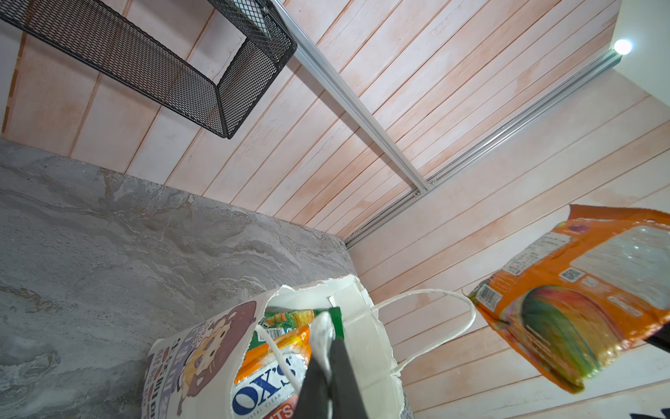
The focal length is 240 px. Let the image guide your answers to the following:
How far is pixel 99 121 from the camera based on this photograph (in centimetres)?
35.3

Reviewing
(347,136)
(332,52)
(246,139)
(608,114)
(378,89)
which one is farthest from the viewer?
(608,114)

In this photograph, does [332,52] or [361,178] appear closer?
[332,52]

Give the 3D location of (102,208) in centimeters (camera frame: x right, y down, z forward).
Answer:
(-36.9, -0.2, 36.9)

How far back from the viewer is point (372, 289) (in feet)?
3.00

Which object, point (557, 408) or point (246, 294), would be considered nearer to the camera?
point (246, 294)

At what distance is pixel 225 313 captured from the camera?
9.72 inches

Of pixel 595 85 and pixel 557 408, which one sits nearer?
pixel 557 408

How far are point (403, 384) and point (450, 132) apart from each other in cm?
77.5

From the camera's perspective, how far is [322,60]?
39.1 centimetres

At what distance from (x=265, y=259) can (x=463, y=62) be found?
0.62 metres

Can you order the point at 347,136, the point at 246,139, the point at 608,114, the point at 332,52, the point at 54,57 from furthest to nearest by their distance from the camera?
the point at 608,114 > the point at 347,136 > the point at 246,139 > the point at 332,52 > the point at 54,57

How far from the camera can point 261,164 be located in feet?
1.77

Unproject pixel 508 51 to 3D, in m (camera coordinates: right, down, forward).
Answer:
(0.398, -0.340, 0.569)

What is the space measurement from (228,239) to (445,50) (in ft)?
1.96

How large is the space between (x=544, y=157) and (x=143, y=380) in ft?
3.35

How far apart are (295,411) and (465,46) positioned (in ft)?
2.15

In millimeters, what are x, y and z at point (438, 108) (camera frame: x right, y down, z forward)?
(264, -242, 625)

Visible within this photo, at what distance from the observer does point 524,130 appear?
75.9 centimetres

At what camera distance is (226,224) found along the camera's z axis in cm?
54.2

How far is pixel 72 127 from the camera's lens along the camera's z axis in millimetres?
344

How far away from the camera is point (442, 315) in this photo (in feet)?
2.55

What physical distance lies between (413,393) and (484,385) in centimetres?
21.5
